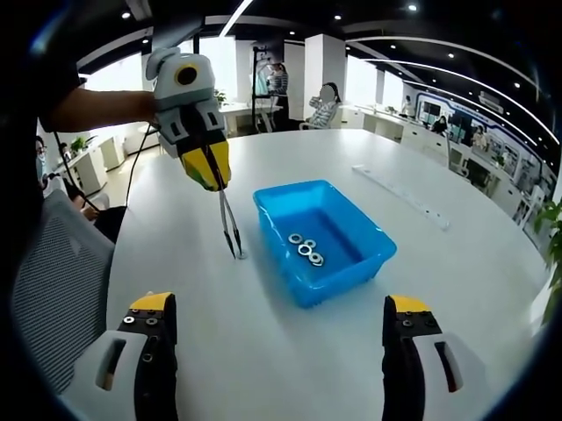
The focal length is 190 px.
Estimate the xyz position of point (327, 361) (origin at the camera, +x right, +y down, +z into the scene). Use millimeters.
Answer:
(41, 136, 128)

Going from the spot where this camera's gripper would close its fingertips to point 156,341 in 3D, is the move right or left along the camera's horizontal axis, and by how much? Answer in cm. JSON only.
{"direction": "left", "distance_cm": 5.8}

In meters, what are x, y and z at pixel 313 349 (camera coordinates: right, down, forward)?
(0.029, 0.127, 0.139)

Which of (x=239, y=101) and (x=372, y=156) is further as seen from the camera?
(x=239, y=101)

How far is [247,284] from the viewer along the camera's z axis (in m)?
0.20

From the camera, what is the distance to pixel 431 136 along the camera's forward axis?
162.5cm

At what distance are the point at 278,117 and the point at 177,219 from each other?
7.630 ft

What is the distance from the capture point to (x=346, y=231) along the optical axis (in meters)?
0.26

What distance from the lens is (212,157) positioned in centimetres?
16.6

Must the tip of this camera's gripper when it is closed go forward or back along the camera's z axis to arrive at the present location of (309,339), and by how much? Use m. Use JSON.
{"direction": "forward", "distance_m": 0.022}

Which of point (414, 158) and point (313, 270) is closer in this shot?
point (313, 270)

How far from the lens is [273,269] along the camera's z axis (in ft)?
0.71

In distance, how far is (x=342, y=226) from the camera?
0.26m

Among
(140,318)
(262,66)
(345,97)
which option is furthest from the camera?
(345,97)

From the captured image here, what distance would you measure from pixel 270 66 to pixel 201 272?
1997 millimetres

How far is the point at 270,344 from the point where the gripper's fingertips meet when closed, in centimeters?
6.5

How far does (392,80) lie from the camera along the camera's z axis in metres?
3.75

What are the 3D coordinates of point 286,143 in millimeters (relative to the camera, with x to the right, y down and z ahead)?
(16, -259, 640)

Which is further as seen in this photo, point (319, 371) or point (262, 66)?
point (262, 66)

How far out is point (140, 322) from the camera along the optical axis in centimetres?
6.1

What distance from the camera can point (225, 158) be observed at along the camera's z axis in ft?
0.55

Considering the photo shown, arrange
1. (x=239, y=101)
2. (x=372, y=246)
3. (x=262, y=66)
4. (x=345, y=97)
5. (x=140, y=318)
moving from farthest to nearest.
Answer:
(x=345, y=97), (x=239, y=101), (x=262, y=66), (x=372, y=246), (x=140, y=318)

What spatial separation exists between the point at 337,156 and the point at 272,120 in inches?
78.43

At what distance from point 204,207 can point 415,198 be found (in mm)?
464

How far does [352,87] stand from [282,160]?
4834mm

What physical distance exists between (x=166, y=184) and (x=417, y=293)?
54.0 cm

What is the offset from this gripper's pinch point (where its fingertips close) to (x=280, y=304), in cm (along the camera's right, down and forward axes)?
(-0.6, 3.4, 5.5)
